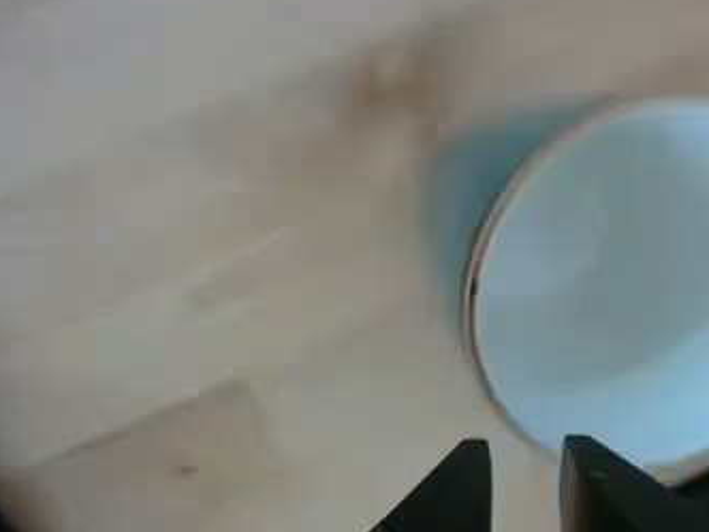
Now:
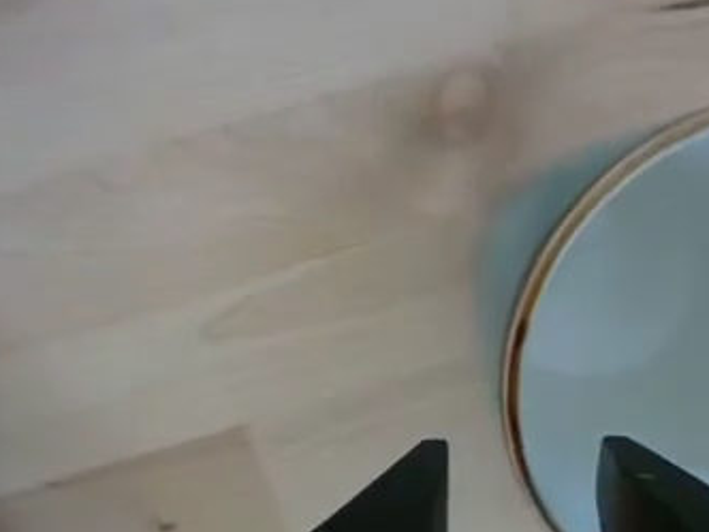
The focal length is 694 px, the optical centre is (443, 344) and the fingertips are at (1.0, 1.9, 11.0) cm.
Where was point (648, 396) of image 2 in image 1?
[576, 316]
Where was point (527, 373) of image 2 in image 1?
[480, 317]
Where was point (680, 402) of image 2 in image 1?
[600, 319]
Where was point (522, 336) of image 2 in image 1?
[474, 289]
